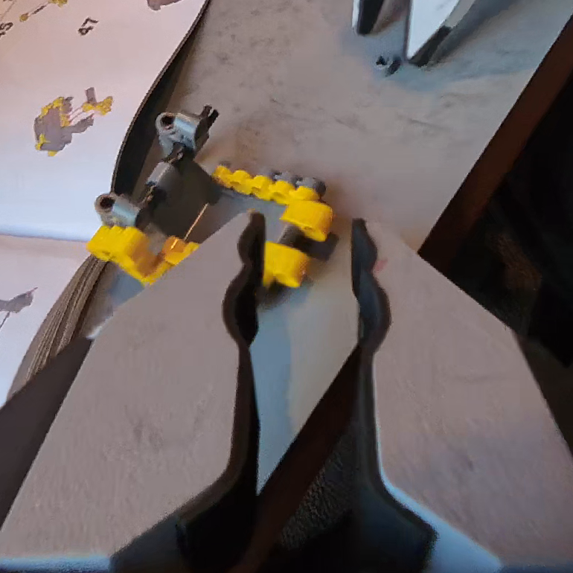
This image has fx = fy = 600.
point (30,516) to point (492,268) dist (centimeters):
48.8
closest to lens, point (30,516) or point (351,537):
point (30,516)
point (49,94) distance from lens (centimeters):
22.4
foreground pick, point (554,310) vs point (492,268):
point (554,310)
